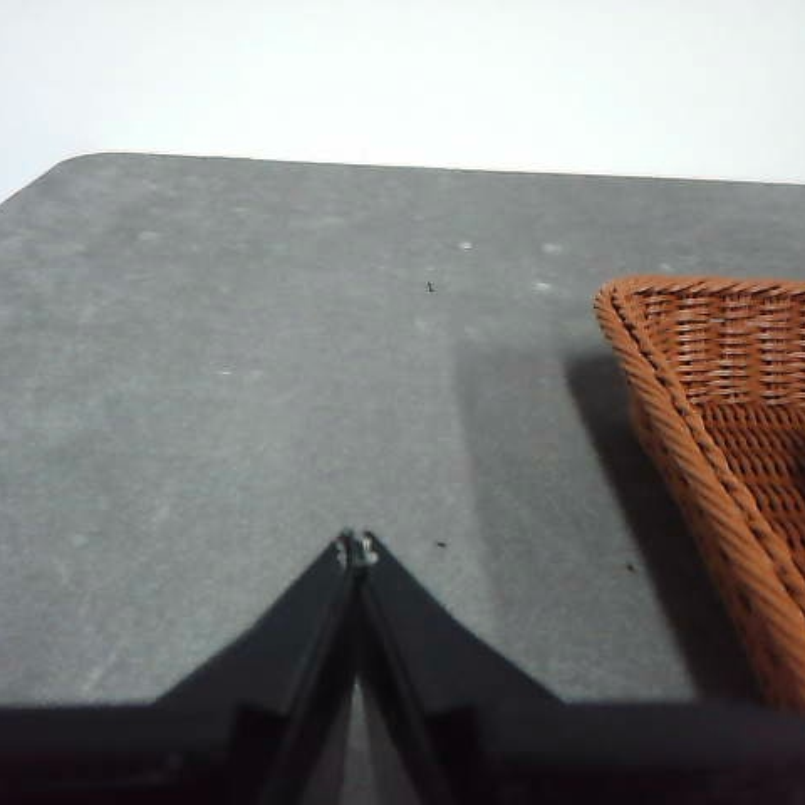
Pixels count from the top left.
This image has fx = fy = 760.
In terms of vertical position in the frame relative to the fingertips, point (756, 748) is further down.
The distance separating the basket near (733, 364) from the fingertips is 315 millimetres.
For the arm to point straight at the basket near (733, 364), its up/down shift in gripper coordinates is 44 millimetres down.
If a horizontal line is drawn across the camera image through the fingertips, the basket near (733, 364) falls above it.
